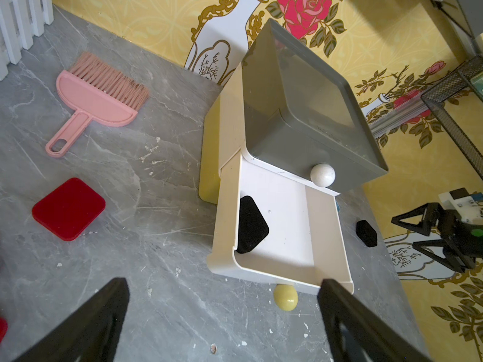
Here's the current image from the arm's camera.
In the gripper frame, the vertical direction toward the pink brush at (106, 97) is up.
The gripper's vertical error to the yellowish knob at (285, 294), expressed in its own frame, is 14.2 cm down.
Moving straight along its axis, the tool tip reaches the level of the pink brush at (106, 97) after 30.0 cm.
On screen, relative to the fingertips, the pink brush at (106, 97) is higher.
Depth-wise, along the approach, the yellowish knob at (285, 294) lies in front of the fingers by 9.4 cm.
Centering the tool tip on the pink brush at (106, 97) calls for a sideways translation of 19.2 cm left.
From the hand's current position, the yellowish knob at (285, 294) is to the right.
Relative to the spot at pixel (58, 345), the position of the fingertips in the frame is higher.
